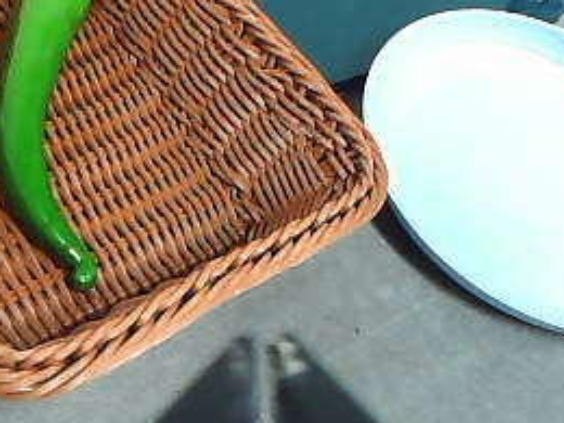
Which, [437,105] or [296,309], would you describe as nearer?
[296,309]

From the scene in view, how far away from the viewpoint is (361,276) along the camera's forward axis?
1.462ft

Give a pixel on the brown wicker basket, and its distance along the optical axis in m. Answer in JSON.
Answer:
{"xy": [207, 200], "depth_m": 0.427}

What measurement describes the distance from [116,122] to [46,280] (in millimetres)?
87

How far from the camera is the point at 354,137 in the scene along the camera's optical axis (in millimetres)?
404

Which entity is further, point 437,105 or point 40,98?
point 437,105

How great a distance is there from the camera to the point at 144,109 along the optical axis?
1.455 ft

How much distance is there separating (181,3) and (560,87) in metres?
0.236

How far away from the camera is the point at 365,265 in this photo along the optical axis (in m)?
0.449

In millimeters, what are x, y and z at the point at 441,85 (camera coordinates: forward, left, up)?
(527, -86, 68)

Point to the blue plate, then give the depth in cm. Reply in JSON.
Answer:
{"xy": [543, 168], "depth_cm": 52.0}

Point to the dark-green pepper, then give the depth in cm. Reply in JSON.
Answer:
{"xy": [27, 109], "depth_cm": 39.9}

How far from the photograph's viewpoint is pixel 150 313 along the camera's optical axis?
335 millimetres

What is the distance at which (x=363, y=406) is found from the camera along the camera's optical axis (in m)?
0.409

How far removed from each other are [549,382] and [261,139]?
0.552 ft

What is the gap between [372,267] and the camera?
17.72 inches

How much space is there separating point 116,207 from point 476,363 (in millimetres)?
172

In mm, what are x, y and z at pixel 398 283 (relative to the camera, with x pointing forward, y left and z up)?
(450, -53, -32)

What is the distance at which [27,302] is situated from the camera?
1.219 ft
